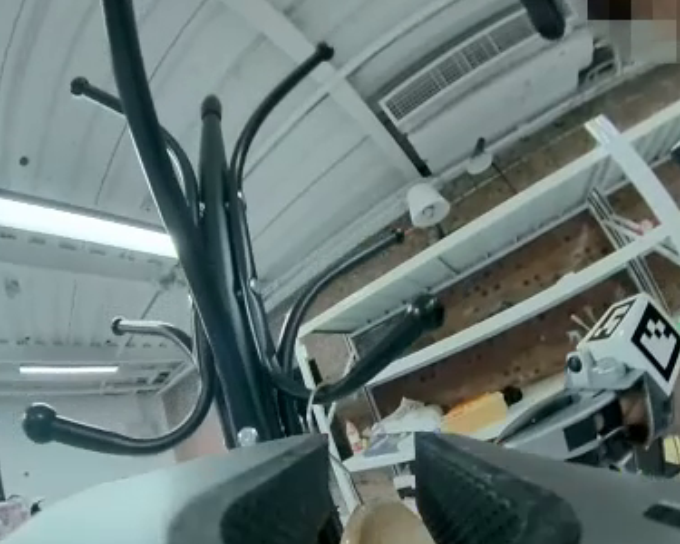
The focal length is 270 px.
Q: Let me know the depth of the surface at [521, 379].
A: Close to 140.7 centimeters.
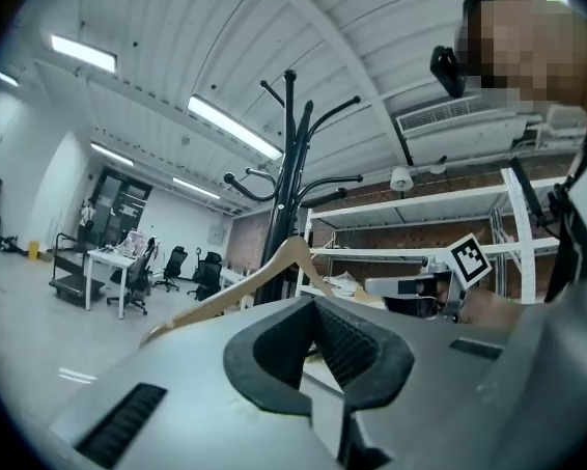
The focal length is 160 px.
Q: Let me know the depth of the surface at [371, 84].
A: Close to 85.9 centimeters.
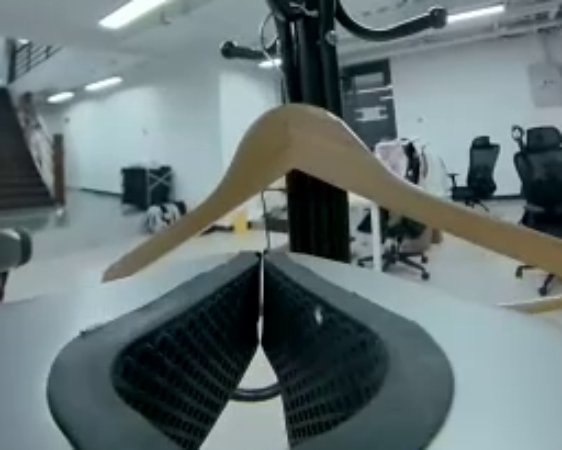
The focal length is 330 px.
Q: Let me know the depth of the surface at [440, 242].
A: Close to 375.9 centimeters.
